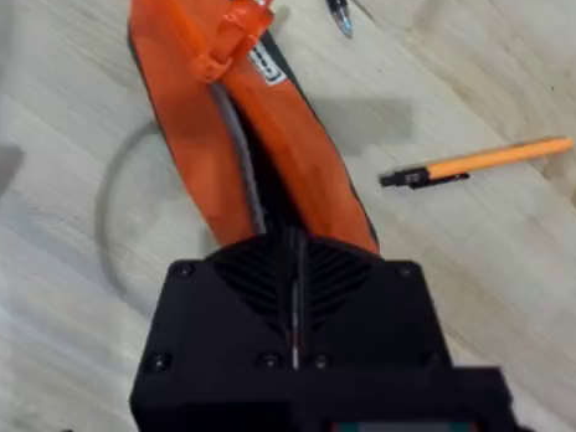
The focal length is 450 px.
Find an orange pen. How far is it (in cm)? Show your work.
Location: (450, 170)
Endpoints: (383, 185), (572, 142)
Size in the image = √((572 - 383)² + (185 - 142)²) = 194 px
Real size ≈ 14.4 cm
Distance from the camera = focal length · real size / size in the image = 450 · 14.4 / 194 = 33.4 cm
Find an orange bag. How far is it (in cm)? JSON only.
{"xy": [204, 47], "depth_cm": 20.5}
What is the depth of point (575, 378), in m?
0.376
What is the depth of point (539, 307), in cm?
35.7
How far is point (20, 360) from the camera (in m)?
0.301
